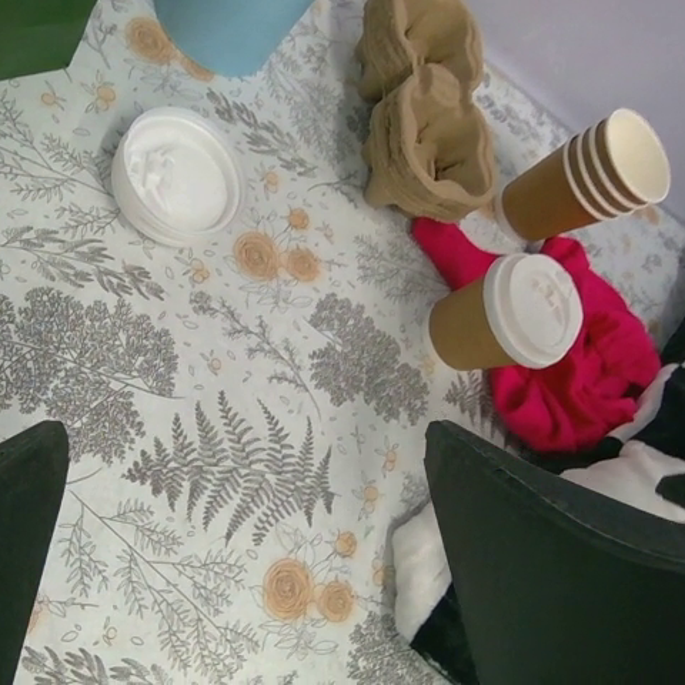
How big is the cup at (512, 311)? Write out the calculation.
Actual size: about 11.5 cm
Endpoints: (430, 314), (581, 309)
Apparent size = sqrt((581 - 430)^2 + (314 - 309)^2) = 151 px
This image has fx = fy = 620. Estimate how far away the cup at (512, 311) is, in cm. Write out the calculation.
Depth = focal length * actual size / apparent size = 620 * 11.5 / 151 = 47.2 cm
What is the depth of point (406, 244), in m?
0.549
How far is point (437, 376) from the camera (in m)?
0.530
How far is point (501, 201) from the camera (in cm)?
61.9
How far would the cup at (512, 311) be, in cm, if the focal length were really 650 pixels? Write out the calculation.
Depth = focal length * actual size / apparent size = 650 * 11.5 / 151 = 49.5 cm
